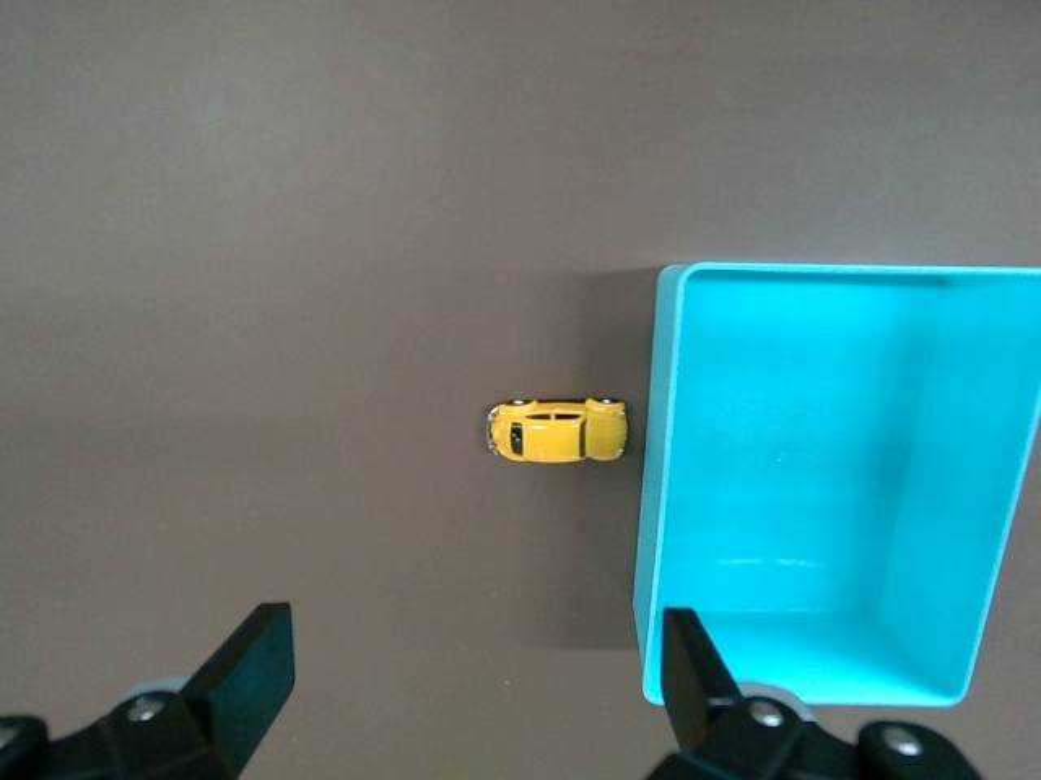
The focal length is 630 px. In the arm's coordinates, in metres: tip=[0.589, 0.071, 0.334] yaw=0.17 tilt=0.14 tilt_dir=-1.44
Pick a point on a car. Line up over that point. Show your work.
Car: pixel (558, 433)
Going straight down, the gripper lands at: (507, 361)
Error right in the picture: about 0.037 m
Error up in the picture: about -0.048 m
Picture right, in the arm's axes = (cos(yaw), sin(yaw)) = (cos(0.17), sin(0.17)) = (0.986, 0.169)
Picture up, in the arm's axes = (-sin(yaw), cos(yaw)) = (-0.169, 0.986)
Move = error right * picture right + error up * picture up = 0.037 * (0.986, 0.169) + (-0.048) * (-0.169, 0.986) = (0.045, -0.041) m
Target = tip + move = (0.589, 0.071) + (0.045, -0.041) = (0.634, 0.030) m
Length of the move = sqrt(0.045^2 + (-0.041)^2) = 0.061 m
Lined up already (within 0.02 m)? 0.061 >= 0.02, so no
